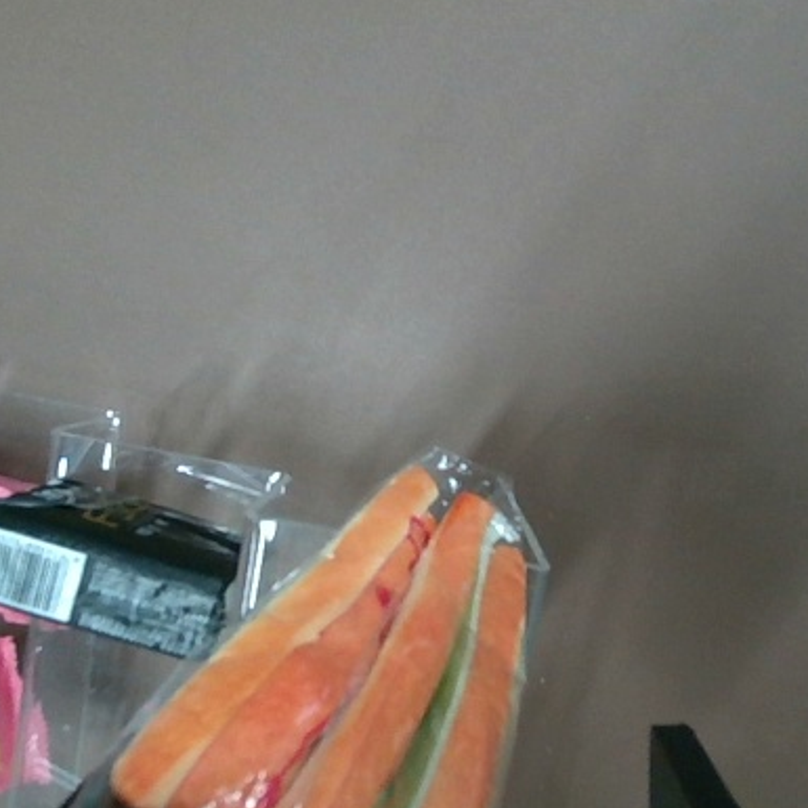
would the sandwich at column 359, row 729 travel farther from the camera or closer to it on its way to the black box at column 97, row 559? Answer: Farther.
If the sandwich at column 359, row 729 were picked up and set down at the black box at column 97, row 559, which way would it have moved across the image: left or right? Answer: Left.
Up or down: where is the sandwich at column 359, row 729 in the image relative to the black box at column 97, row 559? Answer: Down.
